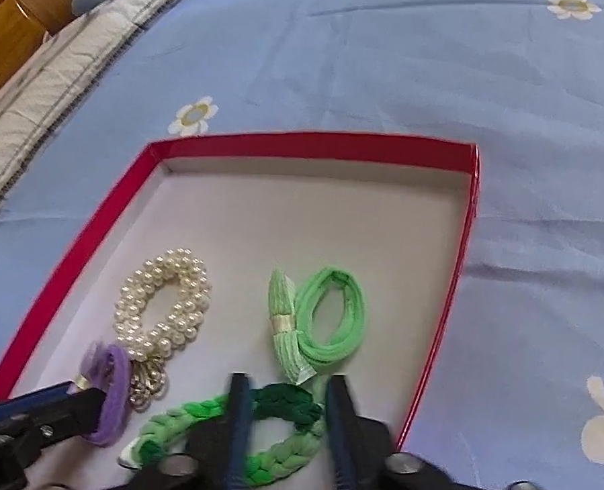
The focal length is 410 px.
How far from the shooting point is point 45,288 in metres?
0.211

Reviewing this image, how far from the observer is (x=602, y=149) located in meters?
0.162

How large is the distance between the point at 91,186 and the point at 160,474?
1.008 feet

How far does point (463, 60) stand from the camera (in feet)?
0.770

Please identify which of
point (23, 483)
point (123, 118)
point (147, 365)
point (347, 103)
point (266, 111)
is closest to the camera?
point (23, 483)

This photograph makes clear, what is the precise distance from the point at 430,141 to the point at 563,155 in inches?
2.77

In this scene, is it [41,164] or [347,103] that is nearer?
[347,103]

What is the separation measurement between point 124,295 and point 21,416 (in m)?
0.096

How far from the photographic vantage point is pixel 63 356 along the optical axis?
21.0 cm

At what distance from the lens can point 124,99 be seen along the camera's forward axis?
0.409 metres

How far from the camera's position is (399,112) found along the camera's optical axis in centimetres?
22.8

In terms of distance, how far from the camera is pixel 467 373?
0.134 meters

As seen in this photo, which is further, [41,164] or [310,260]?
[41,164]

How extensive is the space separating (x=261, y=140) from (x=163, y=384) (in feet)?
0.453

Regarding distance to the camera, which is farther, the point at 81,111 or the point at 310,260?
the point at 81,111

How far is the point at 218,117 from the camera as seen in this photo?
11.73 inches

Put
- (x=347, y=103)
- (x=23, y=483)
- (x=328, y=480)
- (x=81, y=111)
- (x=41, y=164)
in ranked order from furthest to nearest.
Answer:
(x=81, y=111)
(x=41, y=164)
(x=347, y=103)
(x=328, y=480)
(x=23, y=483)

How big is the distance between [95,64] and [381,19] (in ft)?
1.402

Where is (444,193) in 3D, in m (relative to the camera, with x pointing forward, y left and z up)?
(0.183, -0.066, 0.024)

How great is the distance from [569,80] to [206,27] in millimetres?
398

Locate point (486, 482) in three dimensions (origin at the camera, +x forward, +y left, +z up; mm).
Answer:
(108, -61, -75)

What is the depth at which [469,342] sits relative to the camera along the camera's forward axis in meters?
0.141

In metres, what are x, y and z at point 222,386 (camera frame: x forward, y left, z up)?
(0.165, 0.033, -0.059)
